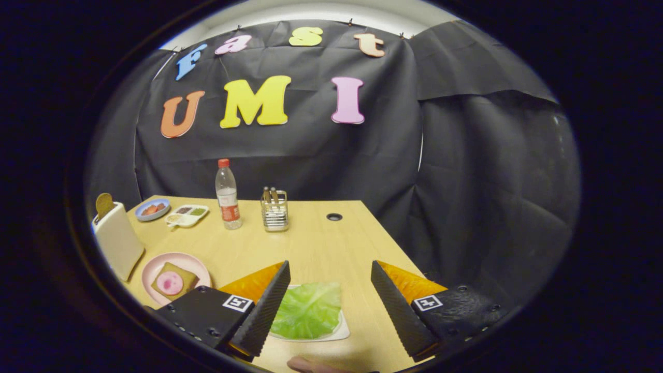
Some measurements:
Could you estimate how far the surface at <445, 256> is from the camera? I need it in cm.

Its depth is about 59.5 centimeters.

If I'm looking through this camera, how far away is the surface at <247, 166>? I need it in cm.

Depth: 73.1 centimeters.

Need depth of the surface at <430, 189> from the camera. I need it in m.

It's 0.739 meters away.

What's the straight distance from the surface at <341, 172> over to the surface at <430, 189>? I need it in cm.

About 46.9 centimeters.

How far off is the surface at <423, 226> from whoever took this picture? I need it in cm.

It's about 76.3 centimeters away.

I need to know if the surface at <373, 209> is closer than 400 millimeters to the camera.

no

